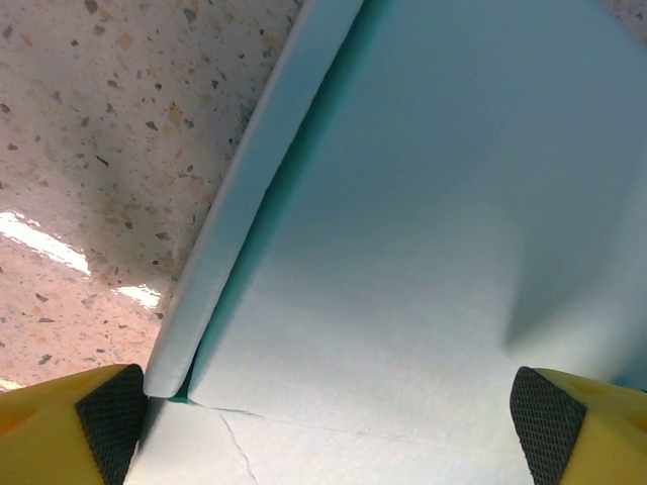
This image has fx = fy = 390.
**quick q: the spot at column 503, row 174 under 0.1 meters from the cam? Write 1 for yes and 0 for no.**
1

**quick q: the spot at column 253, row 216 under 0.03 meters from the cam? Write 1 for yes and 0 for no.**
0

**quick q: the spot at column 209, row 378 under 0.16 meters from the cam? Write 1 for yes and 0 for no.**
1

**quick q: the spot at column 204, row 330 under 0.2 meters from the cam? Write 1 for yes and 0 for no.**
1

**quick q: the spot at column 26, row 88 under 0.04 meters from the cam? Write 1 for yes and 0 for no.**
0

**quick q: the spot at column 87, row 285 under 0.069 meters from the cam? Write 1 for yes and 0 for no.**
0

